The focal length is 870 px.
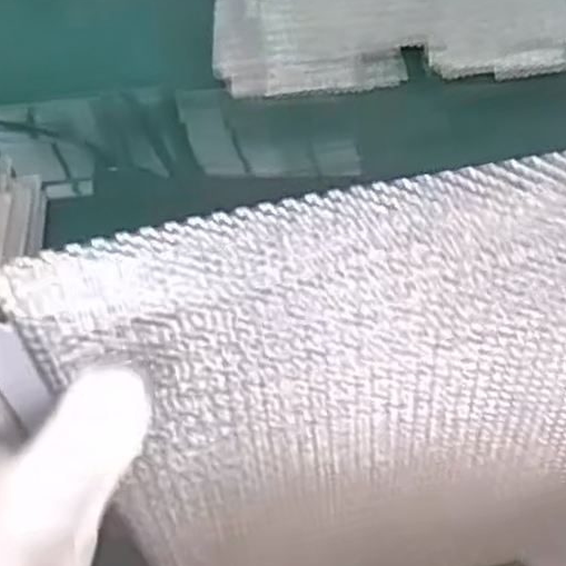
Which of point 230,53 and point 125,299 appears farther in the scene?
point 230,53

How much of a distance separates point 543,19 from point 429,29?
91mm

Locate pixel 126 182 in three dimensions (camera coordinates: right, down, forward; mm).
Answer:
(-186, -120, 1055)

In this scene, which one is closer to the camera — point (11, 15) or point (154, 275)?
point (154, 275)

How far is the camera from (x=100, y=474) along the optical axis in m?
0.233

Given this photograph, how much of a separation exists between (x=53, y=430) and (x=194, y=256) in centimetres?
22.8

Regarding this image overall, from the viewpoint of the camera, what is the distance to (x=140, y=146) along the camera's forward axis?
1.044 meters

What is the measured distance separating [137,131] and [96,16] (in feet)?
0.475

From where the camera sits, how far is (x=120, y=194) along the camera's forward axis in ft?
3.455

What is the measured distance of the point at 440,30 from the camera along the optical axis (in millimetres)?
677

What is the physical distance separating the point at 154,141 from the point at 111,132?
5.6 centimetres

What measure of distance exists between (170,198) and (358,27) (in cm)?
44.7

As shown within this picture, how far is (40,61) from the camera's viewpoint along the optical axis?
0.924 m

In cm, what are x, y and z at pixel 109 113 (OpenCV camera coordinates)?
(-20.0, -19.7, 102.2)

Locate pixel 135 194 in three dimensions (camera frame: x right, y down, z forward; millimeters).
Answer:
(-176, -107, 1058)

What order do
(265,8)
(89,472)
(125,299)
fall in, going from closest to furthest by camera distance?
1. (89,472)
2. (125,299)
3. (265,8)

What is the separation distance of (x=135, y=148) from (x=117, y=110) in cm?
5.4

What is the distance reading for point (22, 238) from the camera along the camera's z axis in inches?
24.51

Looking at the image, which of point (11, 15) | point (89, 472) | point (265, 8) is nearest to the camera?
point (89, 472)

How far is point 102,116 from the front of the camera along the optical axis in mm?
1049

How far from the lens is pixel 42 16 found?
90.9 cm

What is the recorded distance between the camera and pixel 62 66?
93.7 cm
